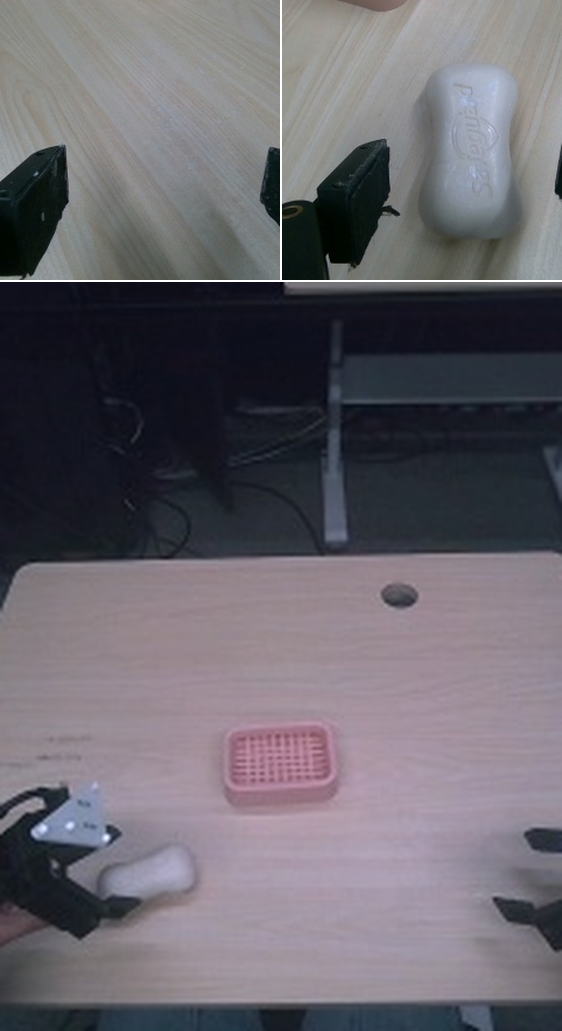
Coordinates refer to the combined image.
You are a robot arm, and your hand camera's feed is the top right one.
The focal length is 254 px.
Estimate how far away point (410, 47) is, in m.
0.172
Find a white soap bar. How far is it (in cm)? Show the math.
Location: (469, 152)
Opposite edges: (470, 63), (470, 237)
Apparent size = 237 − 63 = 174 px
Actual size ≈ 8.8 cm
Distance from the camera = focal length × actual size ÷ apparent size = 254 × 8.8 ÷ 174 = 12.8 cm
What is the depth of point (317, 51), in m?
0.174
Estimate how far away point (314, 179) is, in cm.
15.1
